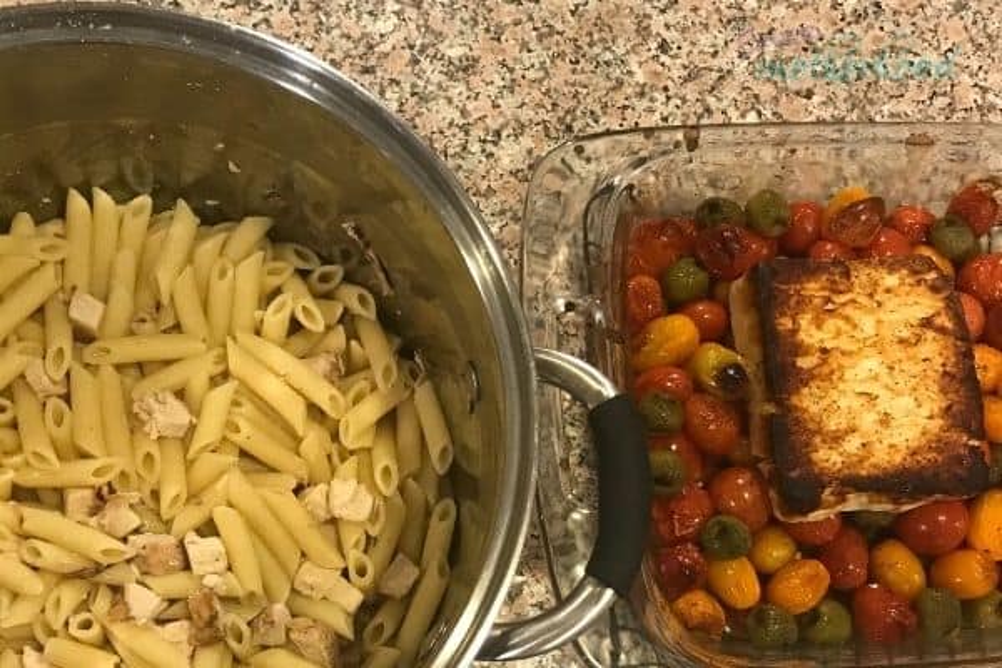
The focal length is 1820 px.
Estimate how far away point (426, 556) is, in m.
0.71
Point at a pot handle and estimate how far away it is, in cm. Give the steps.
Location: (612, 513)
Edges: (558, 647), (615, 386)
Apparent size = sqrt((615 - 558)^2 + (647 - 386)^2) = 267 px
Physical size ≈ 9.5 cm
Depth = focal length * physical size / apparent size = 1820 * 9.5 / 267 = 64.8 cm
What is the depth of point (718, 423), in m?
0.72
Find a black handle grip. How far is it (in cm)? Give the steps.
Location: (620, 493)
Edges: (620, 394), (620, 595)
Apparent size = 595 - 394 = 201 px
Physical size ≈ 7.1 cm
Depth = focal length * physical size / apparent size = 1820 * 7.1 / 201 = 64.3 cm
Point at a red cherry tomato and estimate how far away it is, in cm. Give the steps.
Location: (728, 251)
Edges: (697, 251), (769, 249)
Apparent size = sqrt((769 - 697)^2 + (251 - 249)^2) = 72 px
Physical size ≈ 3.0 cm
Depth = focal length * physical size / apparent size = 1820 * 3.0 / 72 = 75.8 cm
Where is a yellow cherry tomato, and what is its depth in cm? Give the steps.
Location: (665, 343)
Edges: (632, 359), (695, 328)
Apparent size = sqrt((695 - 632)^2 + (359 - 328)^2) = 70 px
Physical size ≈ 2.9 cm
Depth = focal length * physical size / apparent size = 1820 * 2.9 / 70 = 75.4 cm
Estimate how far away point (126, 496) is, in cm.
70.1
